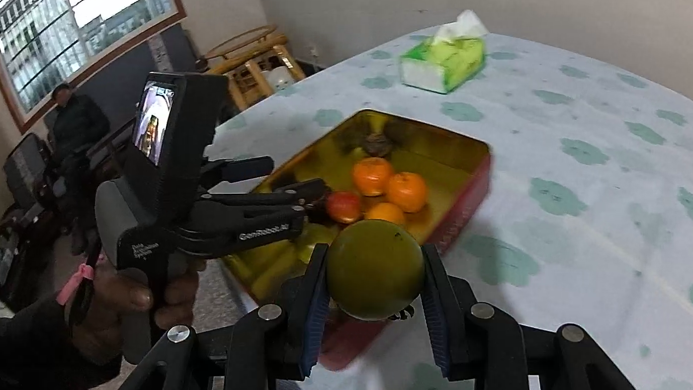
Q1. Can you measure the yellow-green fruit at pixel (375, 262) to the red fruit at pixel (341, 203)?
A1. 0.195 m.

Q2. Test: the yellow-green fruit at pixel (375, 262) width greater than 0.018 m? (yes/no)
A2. Yes.

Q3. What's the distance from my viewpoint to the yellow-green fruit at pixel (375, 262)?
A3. 0.095 m.

